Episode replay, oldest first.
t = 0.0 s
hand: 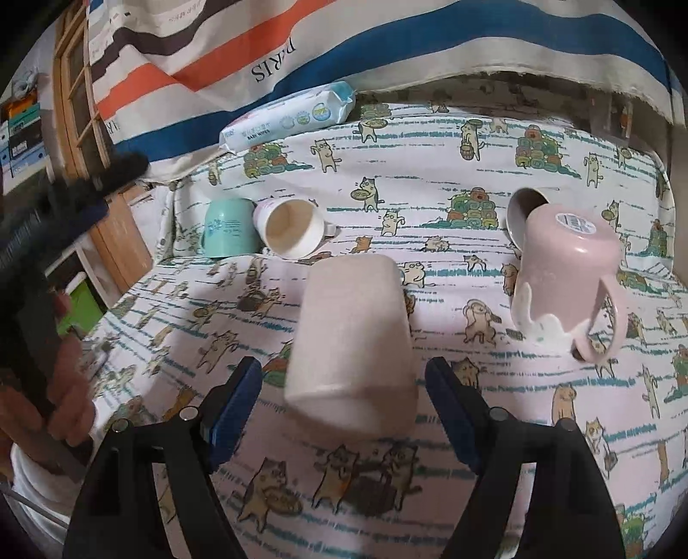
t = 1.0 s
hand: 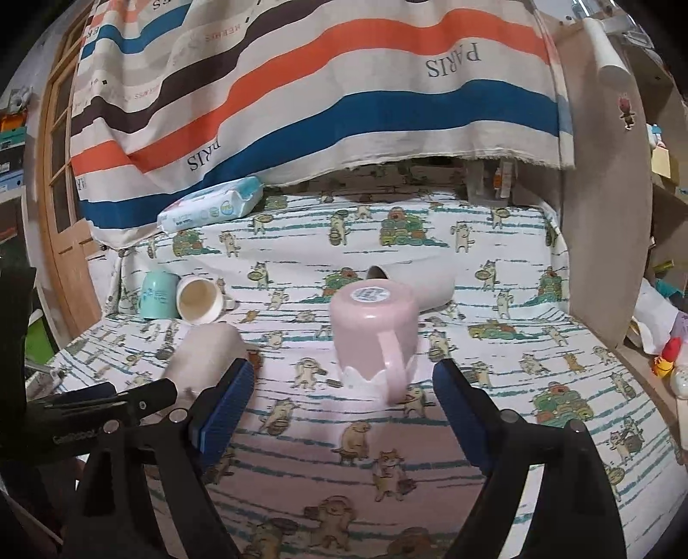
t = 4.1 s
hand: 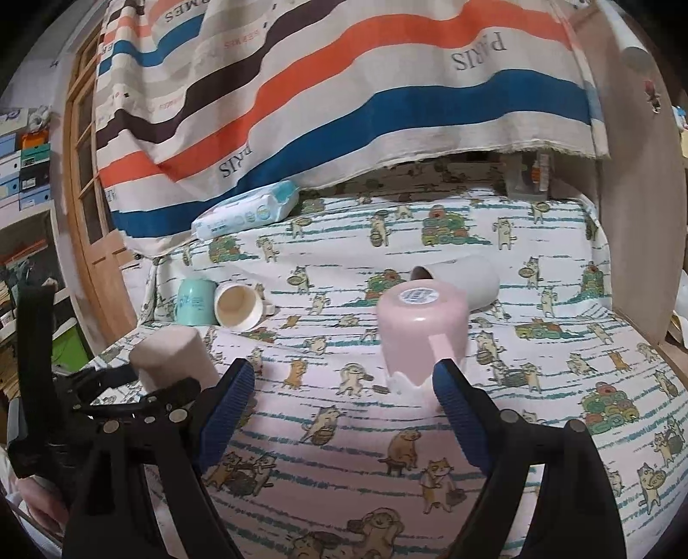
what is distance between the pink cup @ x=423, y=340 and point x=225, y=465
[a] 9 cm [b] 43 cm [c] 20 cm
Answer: [c]
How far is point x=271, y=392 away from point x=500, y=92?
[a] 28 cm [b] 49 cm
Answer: [b]
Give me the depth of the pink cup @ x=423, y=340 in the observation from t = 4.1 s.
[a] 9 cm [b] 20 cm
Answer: [b]
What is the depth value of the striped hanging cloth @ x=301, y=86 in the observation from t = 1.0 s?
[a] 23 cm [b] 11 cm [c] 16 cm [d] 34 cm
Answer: [d]
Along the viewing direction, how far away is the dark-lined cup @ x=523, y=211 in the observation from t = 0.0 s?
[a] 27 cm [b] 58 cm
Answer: [a]
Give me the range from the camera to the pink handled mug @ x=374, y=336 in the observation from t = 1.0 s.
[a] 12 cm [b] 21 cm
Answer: [b]
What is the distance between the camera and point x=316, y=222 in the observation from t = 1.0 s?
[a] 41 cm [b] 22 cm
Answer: [a]
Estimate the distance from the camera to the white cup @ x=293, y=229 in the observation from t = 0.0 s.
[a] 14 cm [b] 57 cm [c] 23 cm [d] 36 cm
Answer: [d]
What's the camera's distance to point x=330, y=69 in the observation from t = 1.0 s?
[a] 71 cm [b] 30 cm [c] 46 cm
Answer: [b]
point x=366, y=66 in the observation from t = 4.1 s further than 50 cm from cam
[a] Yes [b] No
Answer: [b]
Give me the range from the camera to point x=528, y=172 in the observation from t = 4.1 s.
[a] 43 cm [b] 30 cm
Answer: [b]
